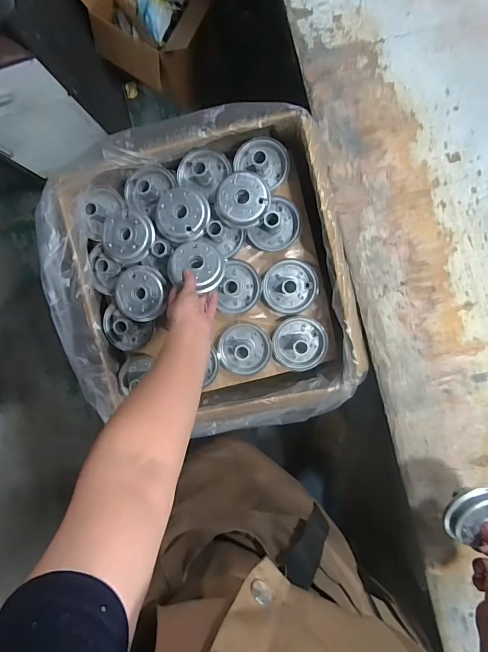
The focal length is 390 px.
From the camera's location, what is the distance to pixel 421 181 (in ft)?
2.066

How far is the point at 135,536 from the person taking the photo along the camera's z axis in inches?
11.09

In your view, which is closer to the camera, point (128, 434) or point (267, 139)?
point (128, 434)

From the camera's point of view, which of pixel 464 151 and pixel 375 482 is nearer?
pixel 464 151

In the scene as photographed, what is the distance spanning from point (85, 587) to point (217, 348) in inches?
18.93

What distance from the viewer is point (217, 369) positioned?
2.294 ft

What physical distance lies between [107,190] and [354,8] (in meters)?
0.513

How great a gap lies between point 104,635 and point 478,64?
85.0 cm

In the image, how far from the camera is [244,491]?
2.154ft

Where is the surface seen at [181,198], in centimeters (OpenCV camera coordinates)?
(-10.4, -21.0, 64.9)

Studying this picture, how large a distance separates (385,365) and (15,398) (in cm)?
136.8

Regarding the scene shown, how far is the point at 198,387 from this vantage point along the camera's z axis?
463 millimetres

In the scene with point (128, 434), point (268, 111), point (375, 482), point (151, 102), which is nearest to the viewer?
point (128, 434)

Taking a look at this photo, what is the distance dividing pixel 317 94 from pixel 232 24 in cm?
105.9

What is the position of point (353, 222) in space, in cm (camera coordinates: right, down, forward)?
(17.8, -16.7, 63.9)

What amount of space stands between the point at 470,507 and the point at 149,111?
5.029ft

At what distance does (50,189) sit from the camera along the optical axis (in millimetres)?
630

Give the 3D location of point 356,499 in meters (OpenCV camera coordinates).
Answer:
(0.360, 0.555, 1.263)

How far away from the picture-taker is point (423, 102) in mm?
632

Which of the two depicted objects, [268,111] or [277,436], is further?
[277,436]

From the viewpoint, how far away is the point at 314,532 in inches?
18.19

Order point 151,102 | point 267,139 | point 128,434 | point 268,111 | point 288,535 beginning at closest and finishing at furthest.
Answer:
point 128,434 → point 288,535 → point 268,111 → point 267,139 → point 151,102

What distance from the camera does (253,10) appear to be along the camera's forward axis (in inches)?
54.60
